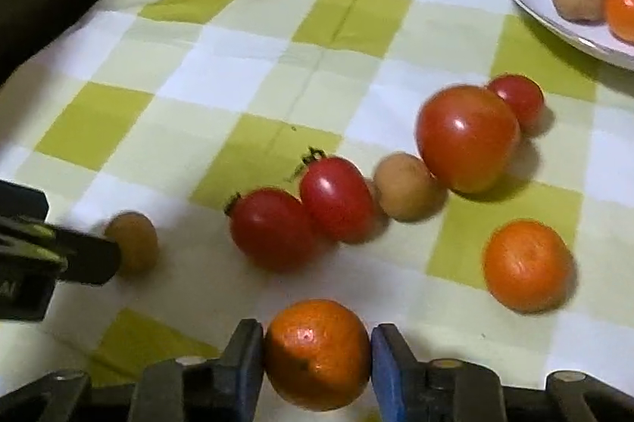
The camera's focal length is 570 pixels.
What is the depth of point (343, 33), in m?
0.303
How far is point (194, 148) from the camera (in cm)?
27.1
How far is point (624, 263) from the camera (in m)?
0.200
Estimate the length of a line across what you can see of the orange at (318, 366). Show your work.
Actual size ≈ 2.9 cm
Edge pixels: (318, 299), (318, 411)
Size in the image = 411 - 299 = 112 px
